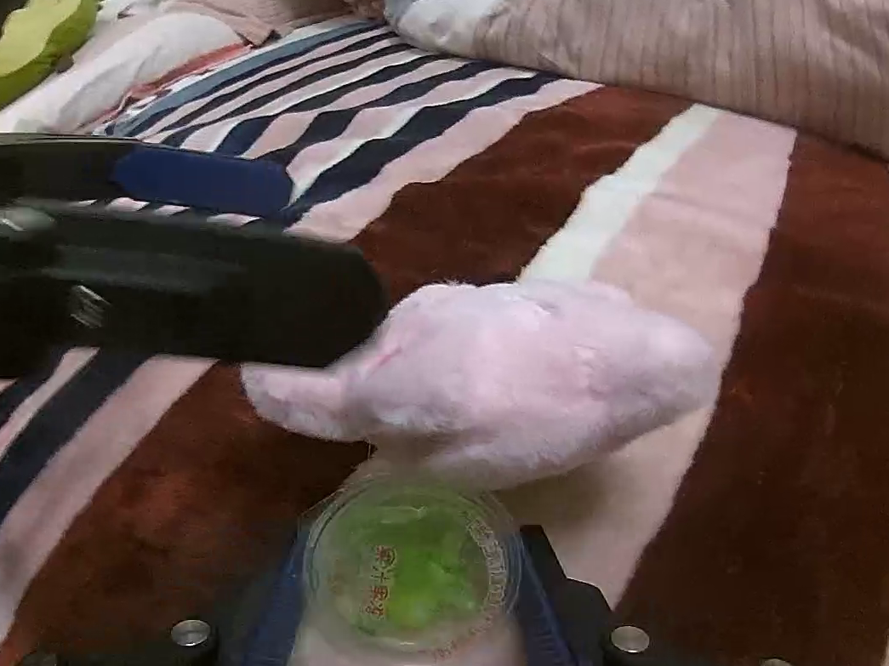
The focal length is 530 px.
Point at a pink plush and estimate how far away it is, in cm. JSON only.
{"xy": [496, 386], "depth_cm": 8.6}
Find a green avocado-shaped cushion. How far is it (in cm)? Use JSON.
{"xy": [42, 33], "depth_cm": 51.5}
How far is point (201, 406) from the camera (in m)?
0.17
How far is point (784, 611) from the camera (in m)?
0.09
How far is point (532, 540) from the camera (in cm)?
10.6
